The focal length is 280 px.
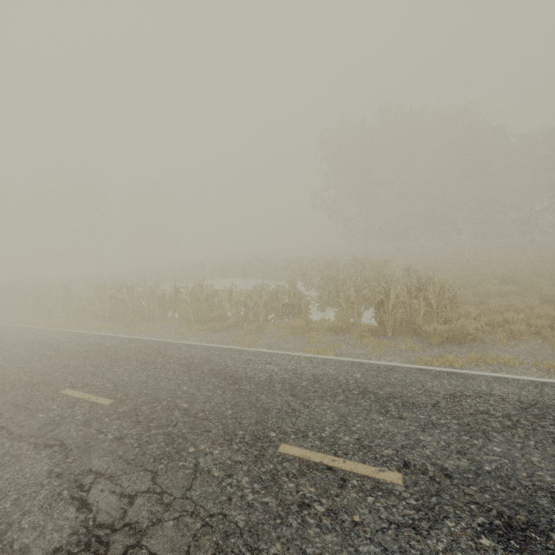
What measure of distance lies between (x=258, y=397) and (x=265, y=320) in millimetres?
6745

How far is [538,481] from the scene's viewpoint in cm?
346

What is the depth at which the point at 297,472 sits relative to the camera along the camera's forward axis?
390 cm

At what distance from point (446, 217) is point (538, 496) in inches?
1272

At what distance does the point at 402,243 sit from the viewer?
33.6 metres

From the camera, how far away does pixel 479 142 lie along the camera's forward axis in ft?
99.1

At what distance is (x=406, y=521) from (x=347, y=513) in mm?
646

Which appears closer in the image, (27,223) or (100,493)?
(100,493)

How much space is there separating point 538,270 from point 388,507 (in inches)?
732

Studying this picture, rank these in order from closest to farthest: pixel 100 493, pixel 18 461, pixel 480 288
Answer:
pixel 100 493, pixel 18 461, pixel 480 288

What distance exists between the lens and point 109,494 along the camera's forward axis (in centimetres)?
383

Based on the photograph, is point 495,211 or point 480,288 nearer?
point 480,288

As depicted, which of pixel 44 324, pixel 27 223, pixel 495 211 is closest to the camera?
pixel 44 324

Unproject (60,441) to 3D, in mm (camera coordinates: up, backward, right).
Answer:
(-2956, -4992, -3908)

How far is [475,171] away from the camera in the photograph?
30.4 metres

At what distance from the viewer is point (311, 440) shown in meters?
4.48

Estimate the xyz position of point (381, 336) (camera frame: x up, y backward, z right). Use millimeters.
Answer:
(-1948, -9234, 3448)

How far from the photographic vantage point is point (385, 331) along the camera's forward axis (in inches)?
377

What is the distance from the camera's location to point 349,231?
34156mm

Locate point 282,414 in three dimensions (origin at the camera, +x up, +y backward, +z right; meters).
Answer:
(-2.57, -5.22, 0.09)

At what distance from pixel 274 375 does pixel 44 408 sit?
515 cm
